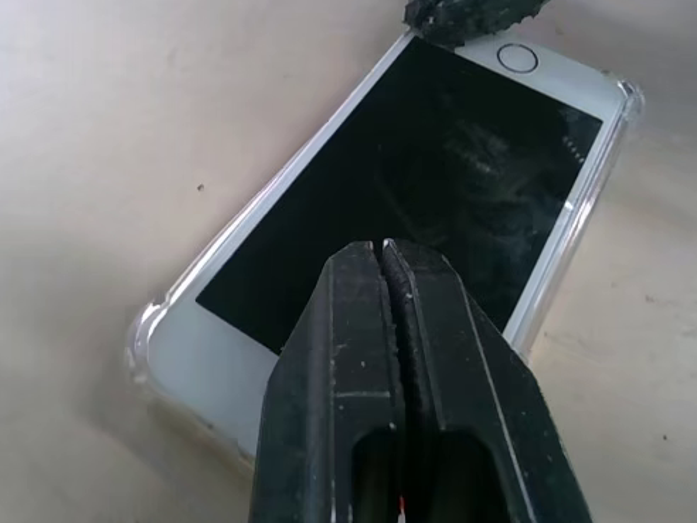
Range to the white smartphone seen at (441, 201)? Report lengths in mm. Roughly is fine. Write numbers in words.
one hundred twenty-one millimetres
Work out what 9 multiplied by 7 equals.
9 multiplied by 7 equals 63.
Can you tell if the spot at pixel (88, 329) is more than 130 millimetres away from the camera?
no
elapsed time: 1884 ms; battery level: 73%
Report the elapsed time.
1884 ms
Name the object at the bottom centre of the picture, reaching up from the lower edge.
It is a black gripper with its two jaws close together.
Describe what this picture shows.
A white smartphone in a clear case lies on a pale surface, with the dark jaws of a gripper in front of it and a dark object touching its top edge.
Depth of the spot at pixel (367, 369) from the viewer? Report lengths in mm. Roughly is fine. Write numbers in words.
sixty-three millimetres
